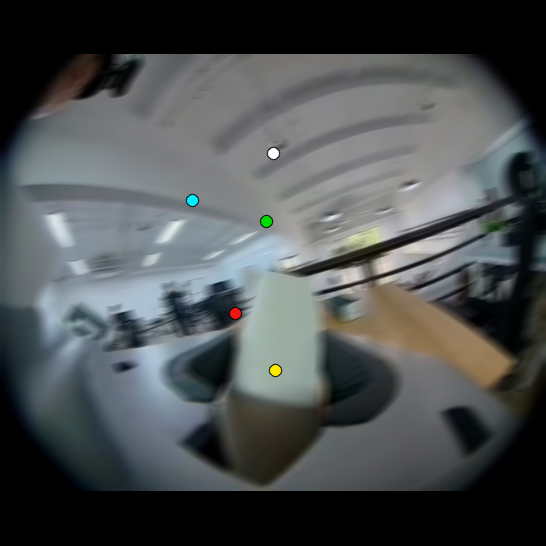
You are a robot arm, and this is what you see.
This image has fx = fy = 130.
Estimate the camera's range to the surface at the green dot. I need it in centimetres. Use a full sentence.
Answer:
The distance between the lens and the surface at the green dot is 323 cm.
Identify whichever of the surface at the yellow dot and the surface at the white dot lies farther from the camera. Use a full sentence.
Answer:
Given the surface at the yellow dot and the surface at the white dot, the farther one from the lens is the surface at the white dot.
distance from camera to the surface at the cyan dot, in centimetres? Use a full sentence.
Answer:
In this image, the depth of the surface at the cyan dot is roughly 141 cm.
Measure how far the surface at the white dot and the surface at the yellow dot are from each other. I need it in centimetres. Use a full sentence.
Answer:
The distance from the surface at the white dot to the surface at the yellow dot is 394 cm.
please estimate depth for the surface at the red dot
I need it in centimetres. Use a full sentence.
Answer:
Looking through the camera, the surface at the red dot is about 151 cm away.
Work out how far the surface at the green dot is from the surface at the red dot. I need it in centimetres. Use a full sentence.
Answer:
The segment joining the surface at the green dot and the surface at the red dot has a length of 250 cm.
